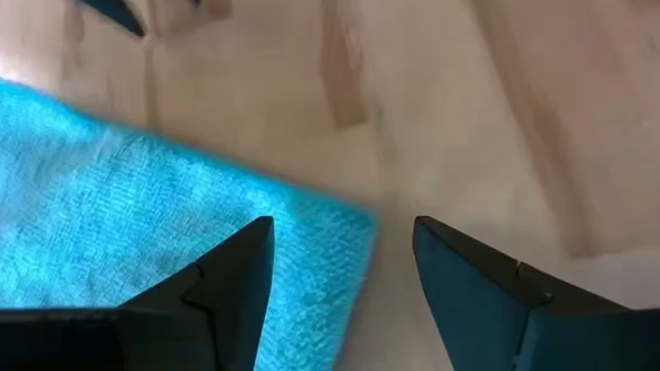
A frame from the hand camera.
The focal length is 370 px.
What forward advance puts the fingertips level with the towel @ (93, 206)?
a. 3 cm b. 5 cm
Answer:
a
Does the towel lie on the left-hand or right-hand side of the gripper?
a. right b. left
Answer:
b
